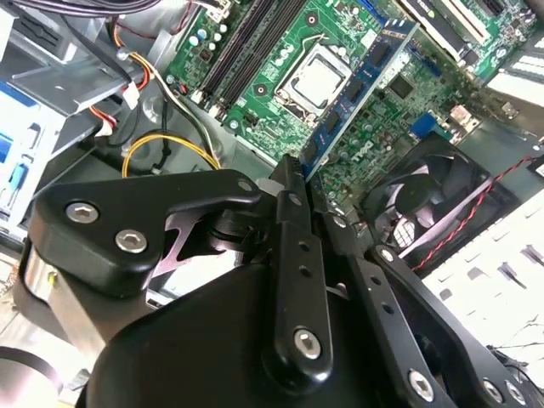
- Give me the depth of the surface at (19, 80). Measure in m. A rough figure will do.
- 0.18m
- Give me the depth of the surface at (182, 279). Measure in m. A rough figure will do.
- 0.25m
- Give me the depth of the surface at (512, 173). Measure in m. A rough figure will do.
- 0.22m
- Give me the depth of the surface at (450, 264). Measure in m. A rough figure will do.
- 0.22m
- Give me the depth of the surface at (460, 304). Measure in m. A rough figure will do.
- 0.46m
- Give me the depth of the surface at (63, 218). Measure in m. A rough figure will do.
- 0.07m
